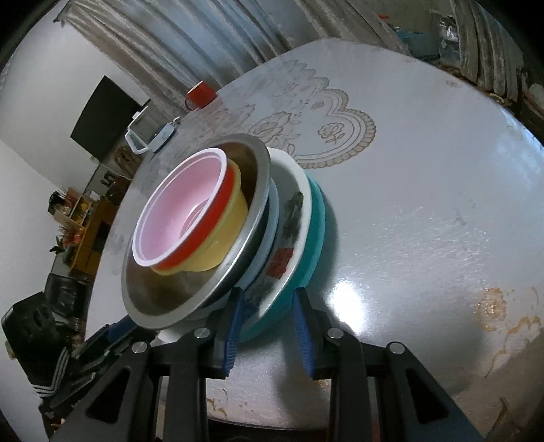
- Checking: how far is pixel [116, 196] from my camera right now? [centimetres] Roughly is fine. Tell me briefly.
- The z-distance from the camera to pixel [116, 196] is 227 cm.
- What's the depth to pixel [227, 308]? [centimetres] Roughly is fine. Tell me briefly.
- In this image, the depth of pixel [227, 308] is roughly 9 cm.
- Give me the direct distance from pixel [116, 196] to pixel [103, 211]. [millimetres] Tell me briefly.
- Measured in 3D, the distance from pixel [116, 196] to pixel [103, 211] is 369 mm.
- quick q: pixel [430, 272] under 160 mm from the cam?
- yes
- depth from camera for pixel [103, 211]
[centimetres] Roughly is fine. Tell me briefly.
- The range from the camera to pixel [103, 211] is 234 cm.
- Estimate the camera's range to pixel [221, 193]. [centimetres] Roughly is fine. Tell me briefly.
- Pixel [221, 193] lies at roughly 13 cm from the camera.
